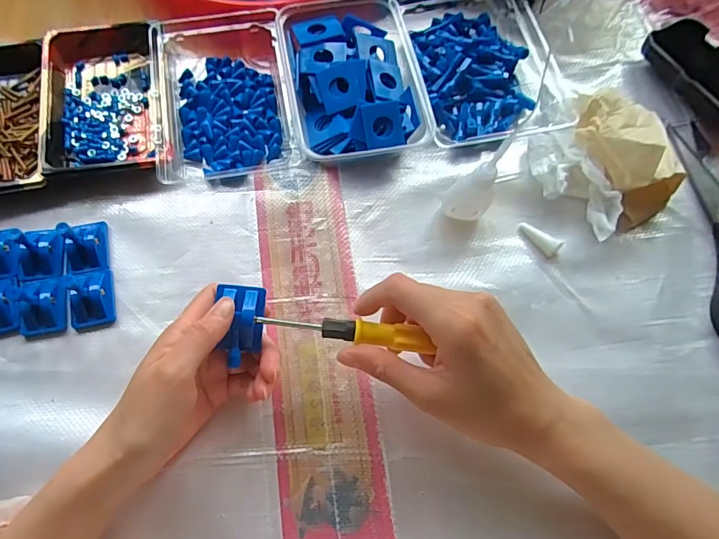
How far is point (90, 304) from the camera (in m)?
0.346
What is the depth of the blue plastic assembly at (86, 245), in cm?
35.9
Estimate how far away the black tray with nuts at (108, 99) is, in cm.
41.3
